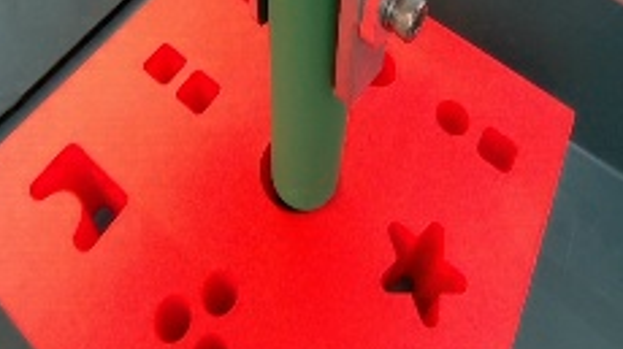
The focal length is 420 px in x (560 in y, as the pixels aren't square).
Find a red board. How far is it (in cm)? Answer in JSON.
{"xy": [134, 231], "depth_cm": 18.4}
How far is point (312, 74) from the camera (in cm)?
13.6
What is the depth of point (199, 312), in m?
0.170
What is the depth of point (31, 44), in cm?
27.3
